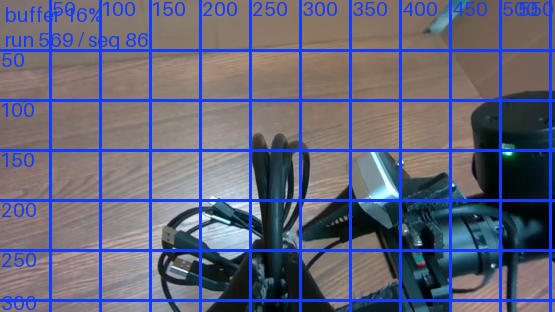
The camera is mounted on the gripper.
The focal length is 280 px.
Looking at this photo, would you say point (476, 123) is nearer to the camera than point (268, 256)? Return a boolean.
False
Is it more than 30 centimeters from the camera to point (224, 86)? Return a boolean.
True
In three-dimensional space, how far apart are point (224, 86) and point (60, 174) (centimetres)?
36 centimeters
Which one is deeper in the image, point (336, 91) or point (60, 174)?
Point (336, 91)
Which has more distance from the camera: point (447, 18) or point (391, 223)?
Point (447, 18)
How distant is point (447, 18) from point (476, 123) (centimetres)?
90 centimeters
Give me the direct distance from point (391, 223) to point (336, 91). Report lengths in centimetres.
59 centimeters
